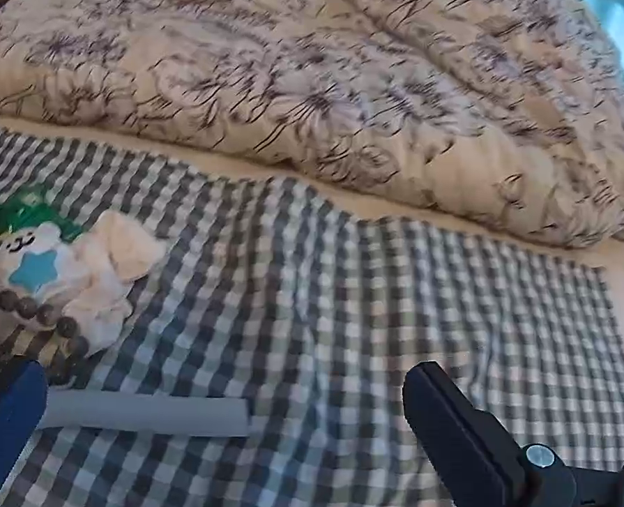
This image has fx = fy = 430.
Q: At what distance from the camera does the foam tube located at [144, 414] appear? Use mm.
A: 200 millimetres
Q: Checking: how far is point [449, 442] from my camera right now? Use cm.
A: 8.9 centimetres
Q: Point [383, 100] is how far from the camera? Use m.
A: 0.375 metres
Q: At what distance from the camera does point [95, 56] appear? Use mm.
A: 342 millimetres
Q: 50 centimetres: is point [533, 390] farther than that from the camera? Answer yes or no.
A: No
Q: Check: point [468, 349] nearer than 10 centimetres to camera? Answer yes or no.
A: No
